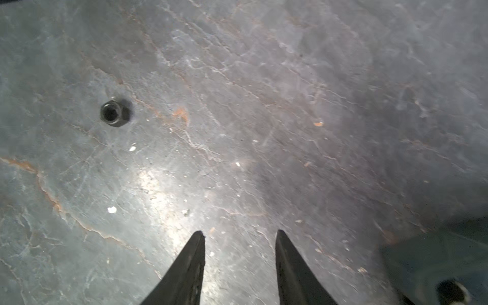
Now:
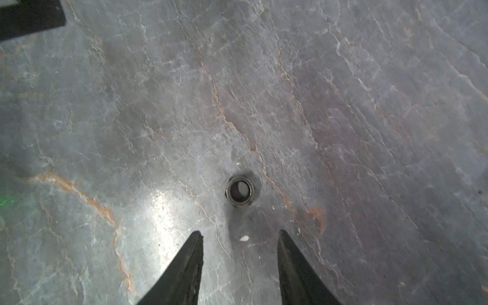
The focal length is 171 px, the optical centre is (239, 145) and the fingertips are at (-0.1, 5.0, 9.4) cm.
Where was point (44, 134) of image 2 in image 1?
out of view
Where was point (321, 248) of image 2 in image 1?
[190, 136]
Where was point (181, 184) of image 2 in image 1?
[74, 126]
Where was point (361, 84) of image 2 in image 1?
[192, 3]
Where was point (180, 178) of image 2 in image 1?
[73, 122]
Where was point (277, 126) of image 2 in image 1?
[135, 59]
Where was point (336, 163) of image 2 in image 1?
[186, 71]
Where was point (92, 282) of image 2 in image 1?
[32, 215]
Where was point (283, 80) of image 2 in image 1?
[130, 22]
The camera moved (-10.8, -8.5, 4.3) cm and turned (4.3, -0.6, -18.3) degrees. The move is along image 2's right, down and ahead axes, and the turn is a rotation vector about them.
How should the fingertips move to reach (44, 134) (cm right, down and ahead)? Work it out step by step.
In image 1: out of view, so can't triangulate
Depth ≈ 13.7 cm
Right of the camera = (x - centre x) * depth / focal length = (44 - 239) * 13.7 / 171 = -15.6 cm
Down from the camera = (y - centre y) * depth / focal length = (134 - 145) * 13.7 / 171 = -0.9 cm
From the fingertips = (right, down, depth) - fingertips = (-15.6, -0.9, 13.7) - (-0.1, 5.0, 9.4) = (-15.5, -5.9, 4.3) cm
Would closing now pinch that exact spot? no
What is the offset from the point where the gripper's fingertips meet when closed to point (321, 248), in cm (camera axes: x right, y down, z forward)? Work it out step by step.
In image 1: (190, 136)
Lens distortion: small
With the camera's turn undone = (190, 136) rotated by (-4.3, 0.6, 18.3) degrees = (195, 134)
Disparity in x = 195 - 321 = -126 px
Pixels from centre = 195 - 239 = -44 px
Depth = (focal length * move right - pixels from centre * move ahead) / disparity = (171 * (-10.8) - (-44) * 4.3) / (-126) = (-1846.8 - (-189.2)) / (-126) = -1657.6 / (-126) = 13.2 cm
Right of the camera ≈ 6.3 cm
Down from the camera ≈ 7.4 cm
From the fingertips = (right, down, depth) - fingertips = (6.3, 7.4, 13.2) - (-0.1, 5.0, 9.4) = (6.4, 2.4, 3.8) cm
Would closing now pinch that exact spot? no
